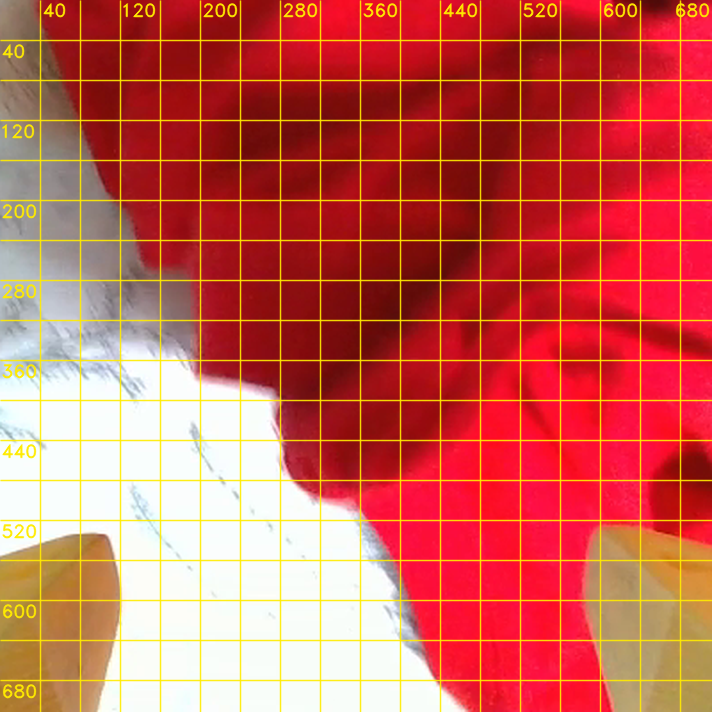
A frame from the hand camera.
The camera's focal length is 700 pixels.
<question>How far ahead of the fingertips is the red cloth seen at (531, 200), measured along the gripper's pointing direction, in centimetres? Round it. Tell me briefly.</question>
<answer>Approximately 6 centimetres.</answer>
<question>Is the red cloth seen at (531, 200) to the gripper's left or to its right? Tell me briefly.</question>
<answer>The red cloth seen at (531, 200)? right.</answer>
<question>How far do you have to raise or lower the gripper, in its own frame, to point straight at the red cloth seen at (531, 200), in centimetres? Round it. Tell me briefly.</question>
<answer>Around 3 centimetres up, I think.</answer>
